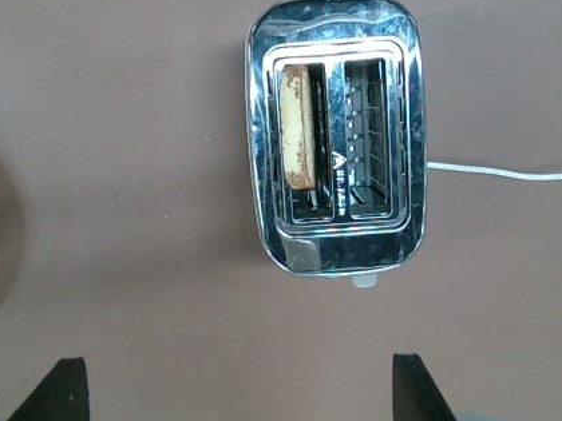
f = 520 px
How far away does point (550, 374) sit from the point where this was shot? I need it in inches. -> The camera is 27.5 inches from point (550, 374).
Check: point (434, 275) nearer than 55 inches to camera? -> Yes.
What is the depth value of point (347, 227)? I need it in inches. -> Estimated at 18.5 inches.
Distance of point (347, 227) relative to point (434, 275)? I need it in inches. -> Around 9.9 inches.
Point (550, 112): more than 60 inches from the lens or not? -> No.
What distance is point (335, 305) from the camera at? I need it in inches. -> The depth is 26.7 inches.
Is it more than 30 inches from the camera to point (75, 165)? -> No.
